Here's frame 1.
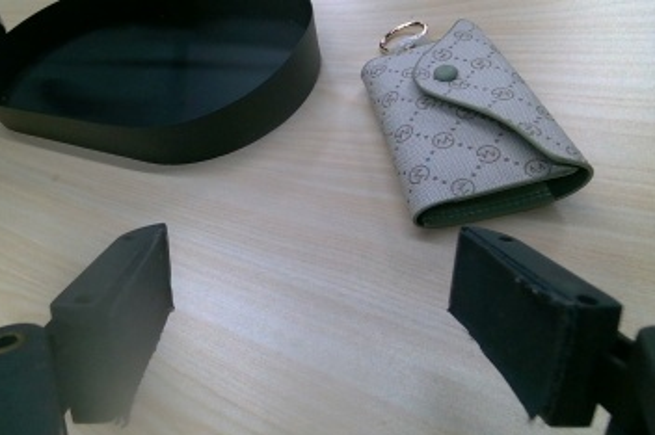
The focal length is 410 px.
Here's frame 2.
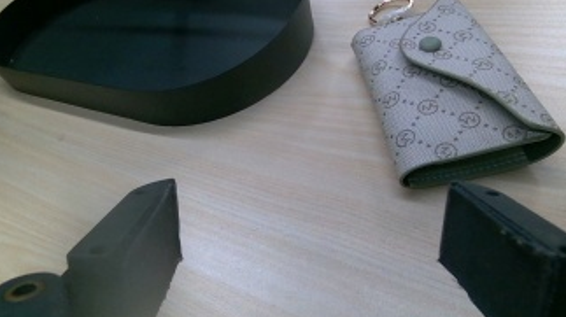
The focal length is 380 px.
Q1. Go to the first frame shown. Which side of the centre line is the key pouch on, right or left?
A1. Right.

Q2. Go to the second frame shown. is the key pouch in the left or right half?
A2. Right.

